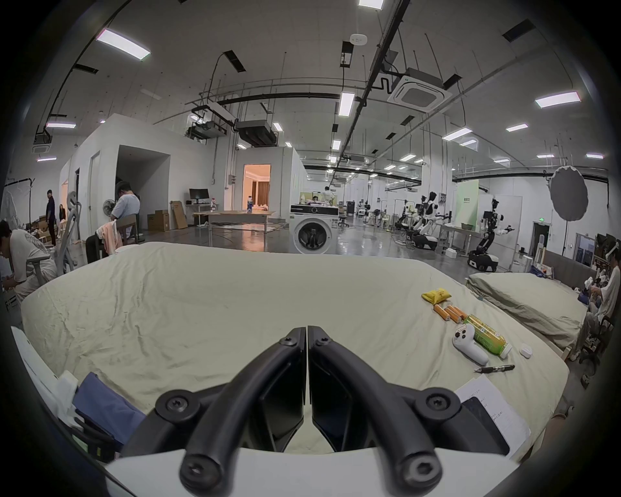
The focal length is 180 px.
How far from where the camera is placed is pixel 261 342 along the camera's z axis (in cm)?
36.7

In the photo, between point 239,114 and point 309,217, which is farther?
point 239,114

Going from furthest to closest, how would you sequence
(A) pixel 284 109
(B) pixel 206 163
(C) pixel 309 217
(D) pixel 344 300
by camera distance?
(A) pixel 284 109, (B) pixel 206 163, (C) pixel 309 217, (D) pixel 344 300

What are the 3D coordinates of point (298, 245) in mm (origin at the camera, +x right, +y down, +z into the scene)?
(-153, -44, 2225)

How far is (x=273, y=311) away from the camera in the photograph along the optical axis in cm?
49.0

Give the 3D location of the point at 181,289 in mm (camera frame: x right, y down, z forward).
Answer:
(-446, 139, 526)

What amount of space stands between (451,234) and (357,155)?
17.511 feet

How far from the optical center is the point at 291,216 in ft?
7.03

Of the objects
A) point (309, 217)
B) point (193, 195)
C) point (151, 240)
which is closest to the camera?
point (309, 217)

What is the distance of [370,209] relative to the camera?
24.878 feet

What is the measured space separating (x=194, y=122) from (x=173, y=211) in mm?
3204

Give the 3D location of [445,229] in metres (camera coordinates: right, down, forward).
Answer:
(3.600, -0.519, 4.029)

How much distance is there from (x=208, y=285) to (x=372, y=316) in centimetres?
55.5

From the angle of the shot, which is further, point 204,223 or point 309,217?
point 204,223

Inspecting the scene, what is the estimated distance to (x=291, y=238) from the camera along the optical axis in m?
2.21

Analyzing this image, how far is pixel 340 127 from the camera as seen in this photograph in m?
7.83

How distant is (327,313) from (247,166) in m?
7.67

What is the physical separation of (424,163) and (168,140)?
8.87 meters

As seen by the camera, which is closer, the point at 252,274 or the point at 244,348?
the point at 244,348

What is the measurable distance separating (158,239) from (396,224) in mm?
8408

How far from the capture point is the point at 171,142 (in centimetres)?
384.6

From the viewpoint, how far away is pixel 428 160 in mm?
5529

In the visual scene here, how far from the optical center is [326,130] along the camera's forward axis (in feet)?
25.97
